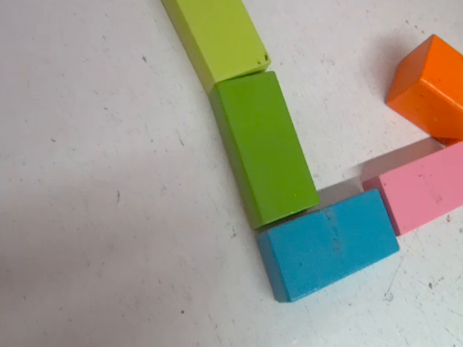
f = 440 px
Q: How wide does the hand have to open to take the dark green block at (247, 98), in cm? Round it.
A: 3 cm
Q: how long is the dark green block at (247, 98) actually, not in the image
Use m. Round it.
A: 0.06 m
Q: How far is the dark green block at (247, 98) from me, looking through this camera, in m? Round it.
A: 0.19 m
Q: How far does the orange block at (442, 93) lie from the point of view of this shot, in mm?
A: 213 mm
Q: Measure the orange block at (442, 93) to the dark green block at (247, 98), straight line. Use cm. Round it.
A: 10 cm
